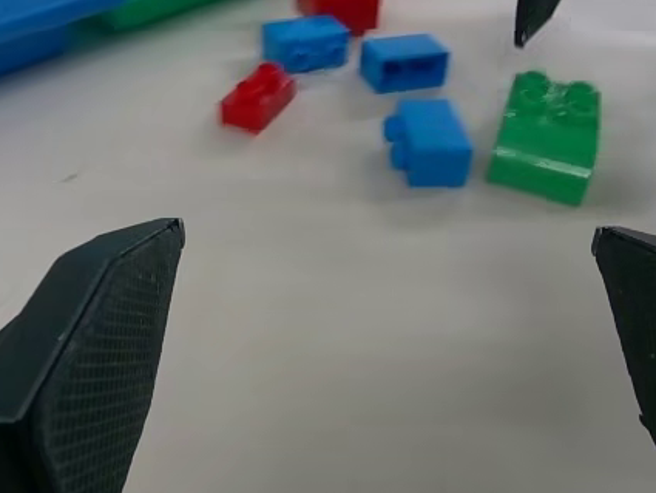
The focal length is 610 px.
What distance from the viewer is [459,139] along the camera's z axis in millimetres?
197

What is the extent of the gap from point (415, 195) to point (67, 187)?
11.0 centimetres

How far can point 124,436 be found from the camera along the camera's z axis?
0.08 metres

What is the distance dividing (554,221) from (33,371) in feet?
0.55

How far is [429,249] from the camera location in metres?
0.18

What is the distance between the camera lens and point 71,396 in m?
0.06

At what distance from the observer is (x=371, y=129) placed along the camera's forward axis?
0.745 feet

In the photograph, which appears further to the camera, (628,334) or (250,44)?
(250,44)

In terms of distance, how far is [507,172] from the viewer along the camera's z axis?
0.20 metres

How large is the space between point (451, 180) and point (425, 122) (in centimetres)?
2.1

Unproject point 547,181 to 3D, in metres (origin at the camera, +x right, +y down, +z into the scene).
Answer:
(0.072, -0.021, 0.197)

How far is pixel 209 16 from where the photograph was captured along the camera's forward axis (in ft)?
0.98

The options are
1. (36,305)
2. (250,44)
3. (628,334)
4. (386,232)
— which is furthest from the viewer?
(250,44)

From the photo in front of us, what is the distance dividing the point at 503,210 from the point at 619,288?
0.10m

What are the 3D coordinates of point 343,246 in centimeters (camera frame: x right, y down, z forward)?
(0.5, 0.0, 17.7)

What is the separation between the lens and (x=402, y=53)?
241 mm

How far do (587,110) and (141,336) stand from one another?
178 millimetres

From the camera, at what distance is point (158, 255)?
0.297 ft

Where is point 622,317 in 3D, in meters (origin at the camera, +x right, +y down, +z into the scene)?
(0.046, 0.011, 0.094)

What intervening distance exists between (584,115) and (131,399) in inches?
7.04

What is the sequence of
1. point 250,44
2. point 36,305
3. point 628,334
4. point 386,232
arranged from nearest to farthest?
point 36,305 → point 628,334 → point 386,232 → point 250,44

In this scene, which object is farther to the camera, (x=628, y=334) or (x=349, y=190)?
(x=349, y=190)
